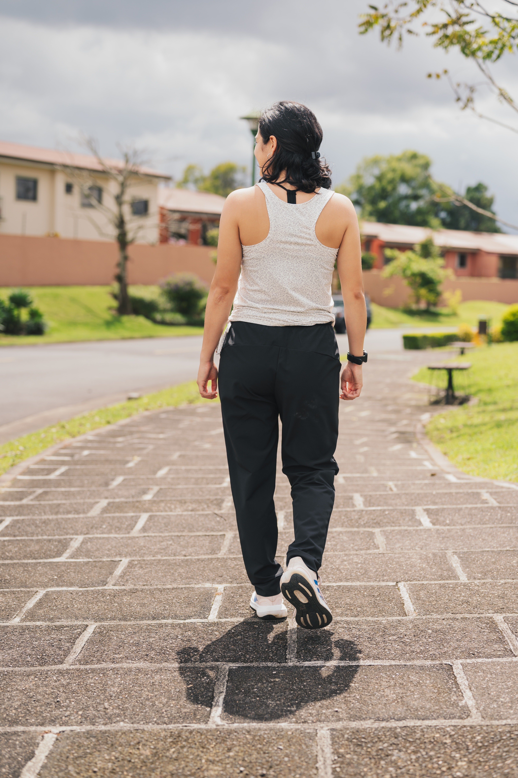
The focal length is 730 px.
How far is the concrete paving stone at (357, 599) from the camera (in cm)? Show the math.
Opposite edges: (326, 601), (401, 601)
Actual size ~ 29.9 cm
Size in pixels = 401 - 326 = 75 px
Depth = focal length * actual size / size in pixels = 730 * 29.9 / 75 = 291.0 cm
